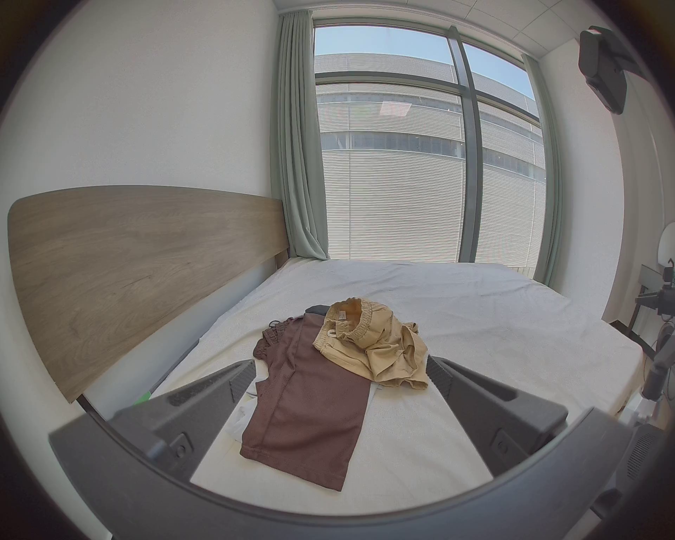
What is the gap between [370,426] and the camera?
27.9cm

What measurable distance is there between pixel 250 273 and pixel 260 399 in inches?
29.79

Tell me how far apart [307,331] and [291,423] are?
244mm

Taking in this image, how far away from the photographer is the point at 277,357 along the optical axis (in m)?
0.393

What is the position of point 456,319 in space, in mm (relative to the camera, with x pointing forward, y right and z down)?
(612, 457, 187)

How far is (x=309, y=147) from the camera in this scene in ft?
3.862

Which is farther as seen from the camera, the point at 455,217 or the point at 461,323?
the point at 455,217

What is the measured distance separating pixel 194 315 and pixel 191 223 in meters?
0.323

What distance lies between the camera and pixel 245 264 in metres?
0.851

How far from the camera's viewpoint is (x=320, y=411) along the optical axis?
0.928 feet

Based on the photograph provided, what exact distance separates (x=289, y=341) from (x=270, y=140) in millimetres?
1452

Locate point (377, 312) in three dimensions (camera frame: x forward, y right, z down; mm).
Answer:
(449, 100, 106)

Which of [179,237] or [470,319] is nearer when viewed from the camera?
[179,237]

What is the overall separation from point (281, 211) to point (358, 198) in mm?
626

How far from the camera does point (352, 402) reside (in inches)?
12.33

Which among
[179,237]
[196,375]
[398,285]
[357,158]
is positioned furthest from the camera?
[357,158]

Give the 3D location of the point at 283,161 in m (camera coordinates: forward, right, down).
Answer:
(1.196, -0.402, -0.803)

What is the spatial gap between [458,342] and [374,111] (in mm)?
1738

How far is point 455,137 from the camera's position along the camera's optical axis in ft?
4.065

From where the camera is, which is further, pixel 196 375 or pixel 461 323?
pixel 461 323

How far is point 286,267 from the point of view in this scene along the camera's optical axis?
1.227 metres

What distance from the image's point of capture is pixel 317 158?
1.215 meters

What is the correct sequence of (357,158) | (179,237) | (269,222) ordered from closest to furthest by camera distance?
(179,237) < (269,222) < (357,158)
